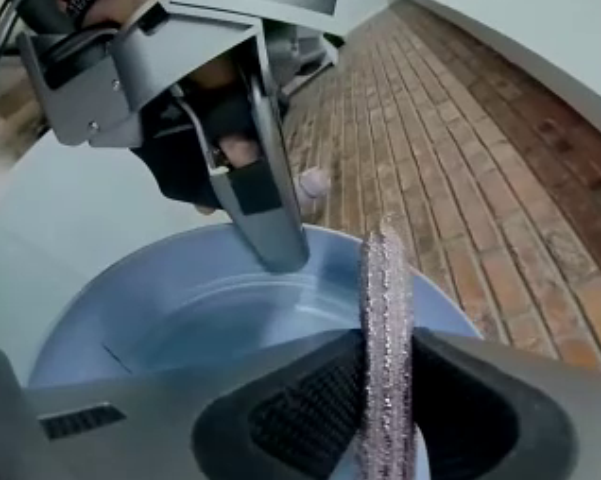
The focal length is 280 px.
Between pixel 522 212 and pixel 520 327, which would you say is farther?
pixel 522 212

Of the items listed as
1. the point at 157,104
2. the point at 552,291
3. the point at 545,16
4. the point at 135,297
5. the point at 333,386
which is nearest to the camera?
the point at 333,386

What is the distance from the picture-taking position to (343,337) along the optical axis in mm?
105

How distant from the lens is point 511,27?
46.0 cm

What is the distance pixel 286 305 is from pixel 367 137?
88.2 cm

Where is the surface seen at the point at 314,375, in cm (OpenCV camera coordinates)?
(0.3, 3.8, 8.1)

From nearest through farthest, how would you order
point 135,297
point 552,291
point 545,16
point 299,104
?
point 135,297, point 552,291, point 545,16, point 299,104

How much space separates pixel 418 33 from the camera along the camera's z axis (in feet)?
3.768

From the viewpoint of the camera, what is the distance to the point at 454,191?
1.819 ft

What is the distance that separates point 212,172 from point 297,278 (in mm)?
83

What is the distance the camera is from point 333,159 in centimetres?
101.2

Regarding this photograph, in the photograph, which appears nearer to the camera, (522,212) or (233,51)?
(233,51)

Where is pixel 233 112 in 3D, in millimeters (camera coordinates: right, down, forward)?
(-30, -51, 114)

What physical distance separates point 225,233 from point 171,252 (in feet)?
0.108

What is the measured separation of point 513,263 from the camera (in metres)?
0.395

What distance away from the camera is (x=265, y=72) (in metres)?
0.090

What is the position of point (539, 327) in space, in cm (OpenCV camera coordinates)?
(33.5, 14.7, 32.5)

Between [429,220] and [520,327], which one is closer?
[520,327]

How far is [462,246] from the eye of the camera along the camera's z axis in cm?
48.4

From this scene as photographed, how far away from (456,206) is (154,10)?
0.591 meters

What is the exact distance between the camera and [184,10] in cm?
7.7

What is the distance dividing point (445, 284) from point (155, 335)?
45.9 centimetres

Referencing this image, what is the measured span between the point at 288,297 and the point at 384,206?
570mm
